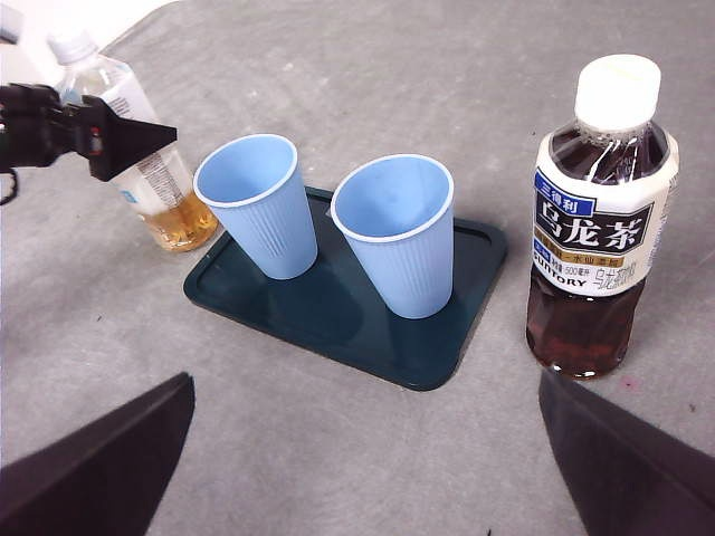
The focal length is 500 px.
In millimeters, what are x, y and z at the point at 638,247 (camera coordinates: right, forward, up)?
(127, 237, 9)

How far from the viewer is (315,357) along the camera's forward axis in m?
0.40

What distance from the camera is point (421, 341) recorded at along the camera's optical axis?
1.245ft

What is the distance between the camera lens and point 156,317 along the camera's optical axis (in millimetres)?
462

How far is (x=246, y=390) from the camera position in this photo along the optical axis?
15.41 inches

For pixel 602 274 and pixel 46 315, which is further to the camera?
pixel 46 315

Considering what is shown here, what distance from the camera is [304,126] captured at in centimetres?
60.2

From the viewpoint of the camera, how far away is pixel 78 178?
0.64m

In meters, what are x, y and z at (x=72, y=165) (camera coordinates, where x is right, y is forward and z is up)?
(-0.387, 0.667, 0.132)

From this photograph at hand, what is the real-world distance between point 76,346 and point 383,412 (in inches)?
11.71

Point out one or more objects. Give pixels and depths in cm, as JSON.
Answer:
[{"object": "bottle", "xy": [168, 200], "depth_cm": 46.8}]

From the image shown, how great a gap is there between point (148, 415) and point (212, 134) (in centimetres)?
59.0

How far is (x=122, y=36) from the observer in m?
0.91

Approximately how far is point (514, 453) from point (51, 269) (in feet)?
1.63

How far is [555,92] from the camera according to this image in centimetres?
53.5

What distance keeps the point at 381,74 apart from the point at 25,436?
533 millimetres

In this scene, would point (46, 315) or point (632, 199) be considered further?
point (46, 315)

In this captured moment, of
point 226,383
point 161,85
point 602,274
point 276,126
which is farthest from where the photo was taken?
point 161,85
